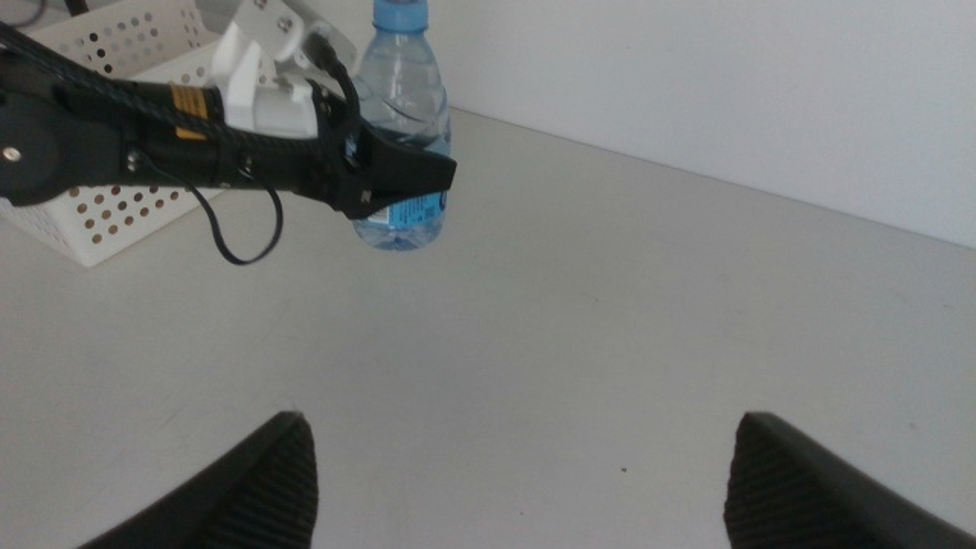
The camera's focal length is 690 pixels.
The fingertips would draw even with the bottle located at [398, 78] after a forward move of 321 millimeters.
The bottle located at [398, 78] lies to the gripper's left.
